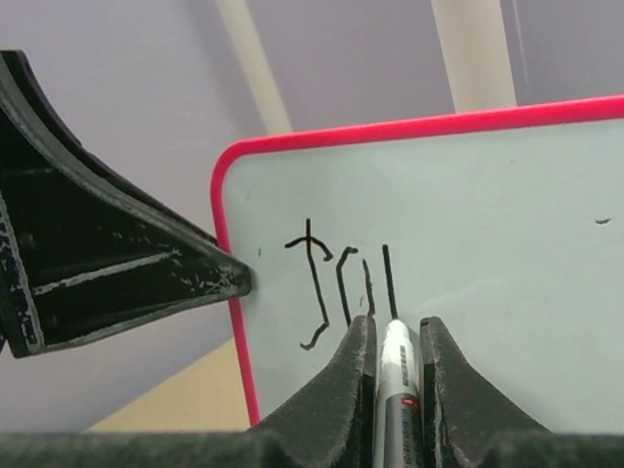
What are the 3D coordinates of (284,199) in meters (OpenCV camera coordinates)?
(-0.010, -0.013, 0.236)

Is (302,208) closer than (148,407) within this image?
Yes

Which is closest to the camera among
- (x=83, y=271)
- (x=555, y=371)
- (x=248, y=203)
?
(x=555, y=371)

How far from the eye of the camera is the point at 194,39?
1.893 ft

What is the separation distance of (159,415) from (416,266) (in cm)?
44.4

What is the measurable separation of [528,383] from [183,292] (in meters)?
0.14

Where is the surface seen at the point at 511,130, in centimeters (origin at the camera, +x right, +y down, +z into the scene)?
(6.1, -3.2, 17.2)

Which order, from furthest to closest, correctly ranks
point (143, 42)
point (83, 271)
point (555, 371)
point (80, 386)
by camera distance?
point (80, 386) > point (143, 42) > point (83, 271) > point (555, 371)

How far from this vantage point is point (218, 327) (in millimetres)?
668

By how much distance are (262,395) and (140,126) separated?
15.08 inches

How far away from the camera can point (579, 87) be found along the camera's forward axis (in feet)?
2.24

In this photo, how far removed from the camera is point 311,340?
23.9 cm

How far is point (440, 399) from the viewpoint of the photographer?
0.09m

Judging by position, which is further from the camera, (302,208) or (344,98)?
(344,98)

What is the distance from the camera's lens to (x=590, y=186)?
0.16 m

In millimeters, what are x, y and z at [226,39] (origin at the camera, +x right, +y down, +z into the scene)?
(-80, -186, 588)

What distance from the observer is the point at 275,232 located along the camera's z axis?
242 mm

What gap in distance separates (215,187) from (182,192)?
36.1 centimetres

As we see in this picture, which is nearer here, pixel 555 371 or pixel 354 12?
pixel 555 371

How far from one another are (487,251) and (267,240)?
9.7cm

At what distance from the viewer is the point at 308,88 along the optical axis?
0.63 metres

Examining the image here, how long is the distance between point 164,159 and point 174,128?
0.101 ft

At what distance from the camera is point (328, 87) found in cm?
64.4
